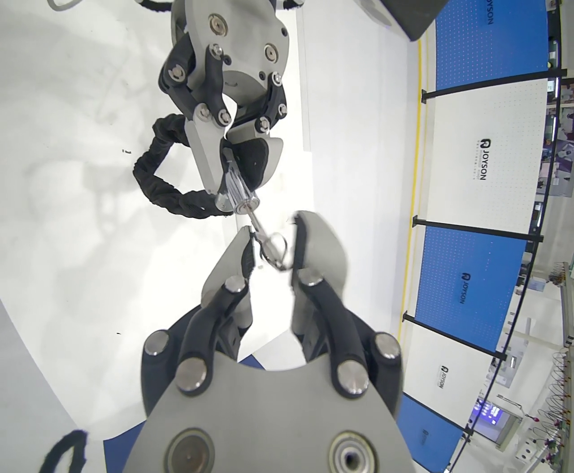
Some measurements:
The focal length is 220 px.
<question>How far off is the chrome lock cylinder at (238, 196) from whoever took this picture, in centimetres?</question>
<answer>14.4 cm.</answer>
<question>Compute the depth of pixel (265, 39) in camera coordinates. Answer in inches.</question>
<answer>5.4 in or so.</answer>
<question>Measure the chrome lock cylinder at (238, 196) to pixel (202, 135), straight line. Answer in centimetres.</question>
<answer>About 4.4 cm, straight-line.</answer>
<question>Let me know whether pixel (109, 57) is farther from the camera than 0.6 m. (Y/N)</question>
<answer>N</answer>
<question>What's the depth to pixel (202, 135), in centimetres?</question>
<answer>It's roughly 13.3 cm from the lens.</answer>
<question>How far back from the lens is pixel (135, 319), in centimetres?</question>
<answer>Somewhere near 38.0 cm.</answer>
